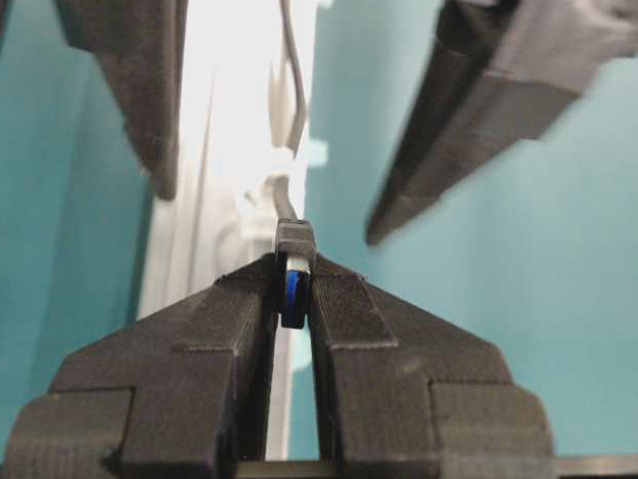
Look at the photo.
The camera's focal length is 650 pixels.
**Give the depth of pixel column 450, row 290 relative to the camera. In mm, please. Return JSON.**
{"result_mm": 293}

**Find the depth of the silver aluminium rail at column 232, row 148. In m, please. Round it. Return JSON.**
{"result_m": 0.28}

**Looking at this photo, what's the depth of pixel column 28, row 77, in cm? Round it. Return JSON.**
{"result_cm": 30}

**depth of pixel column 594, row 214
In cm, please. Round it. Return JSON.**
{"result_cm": 31}

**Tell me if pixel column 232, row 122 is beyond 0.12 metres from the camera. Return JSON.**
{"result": true}

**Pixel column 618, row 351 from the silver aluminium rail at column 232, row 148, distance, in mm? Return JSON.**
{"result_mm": 191}

